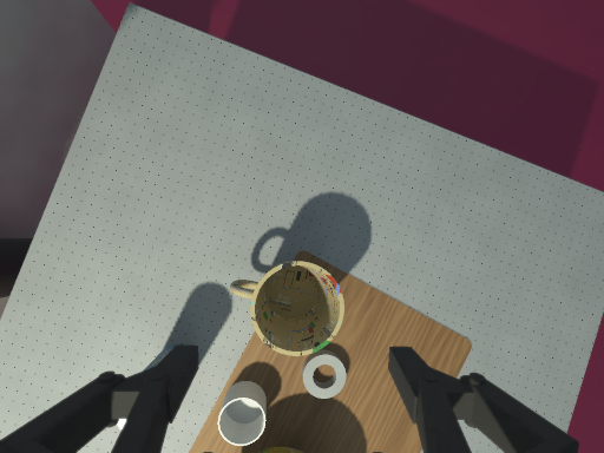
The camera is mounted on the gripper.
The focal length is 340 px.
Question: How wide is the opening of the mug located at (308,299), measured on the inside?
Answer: 90 millimetres

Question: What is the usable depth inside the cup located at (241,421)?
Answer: 46 millimetres

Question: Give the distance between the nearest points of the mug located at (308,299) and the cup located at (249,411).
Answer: 89 millimetres

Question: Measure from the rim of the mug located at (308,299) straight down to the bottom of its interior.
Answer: 113 millimetres

